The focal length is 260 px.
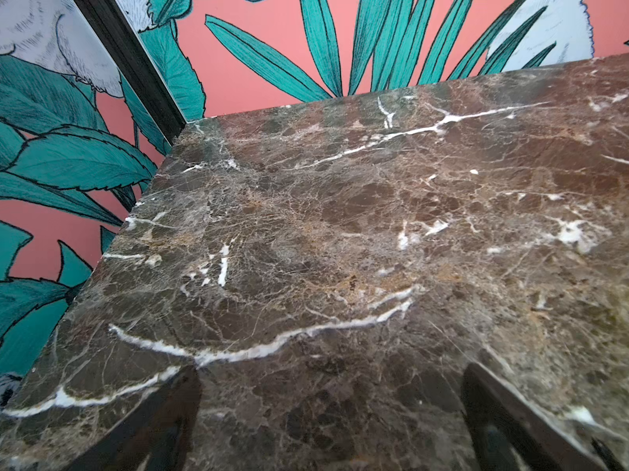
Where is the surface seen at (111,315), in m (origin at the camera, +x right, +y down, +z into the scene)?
(-0.161, 0.059, 0.222)

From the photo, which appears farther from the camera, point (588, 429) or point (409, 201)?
point (409, 201)

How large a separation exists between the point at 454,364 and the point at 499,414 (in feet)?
0.272

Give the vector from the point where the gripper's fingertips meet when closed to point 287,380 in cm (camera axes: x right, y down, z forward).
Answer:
(-2.1, 3.4, 6.8)

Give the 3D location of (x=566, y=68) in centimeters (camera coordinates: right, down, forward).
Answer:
(30.3, -18.9, 29.5)

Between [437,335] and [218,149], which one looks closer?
[437,335]

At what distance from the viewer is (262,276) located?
0.213 m

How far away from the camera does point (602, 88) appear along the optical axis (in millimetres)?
260

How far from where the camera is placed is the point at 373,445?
13.6cm

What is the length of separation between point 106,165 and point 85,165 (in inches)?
1.04

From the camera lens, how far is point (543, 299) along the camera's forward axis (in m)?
0.157

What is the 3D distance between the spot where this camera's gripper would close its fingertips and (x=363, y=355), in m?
0.074

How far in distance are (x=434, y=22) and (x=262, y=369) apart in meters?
0.411

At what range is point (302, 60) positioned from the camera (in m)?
0.367

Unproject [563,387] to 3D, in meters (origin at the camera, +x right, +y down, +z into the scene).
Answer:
(0.129, 0.074, 0.131)

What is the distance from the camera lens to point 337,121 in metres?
0.326

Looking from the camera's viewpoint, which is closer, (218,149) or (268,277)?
(268,277)

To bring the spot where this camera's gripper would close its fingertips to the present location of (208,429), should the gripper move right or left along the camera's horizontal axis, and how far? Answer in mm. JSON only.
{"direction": "left", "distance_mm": 65}

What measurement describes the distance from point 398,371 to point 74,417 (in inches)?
8.07

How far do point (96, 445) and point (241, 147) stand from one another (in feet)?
1.010

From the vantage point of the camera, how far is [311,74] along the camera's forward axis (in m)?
0.380

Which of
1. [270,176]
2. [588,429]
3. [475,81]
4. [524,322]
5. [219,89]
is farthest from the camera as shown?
[219,89]

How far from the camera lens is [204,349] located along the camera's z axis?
18.8 cm

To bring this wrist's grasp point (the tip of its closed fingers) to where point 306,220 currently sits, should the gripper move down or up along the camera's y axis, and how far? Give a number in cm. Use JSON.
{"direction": "up", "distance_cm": 6.1}

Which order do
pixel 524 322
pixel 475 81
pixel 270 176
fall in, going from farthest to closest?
1. pixel 475 81
2. pixel 270 176
3. pixel 524 322

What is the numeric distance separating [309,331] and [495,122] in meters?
0.272

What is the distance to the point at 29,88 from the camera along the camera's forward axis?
0.271m
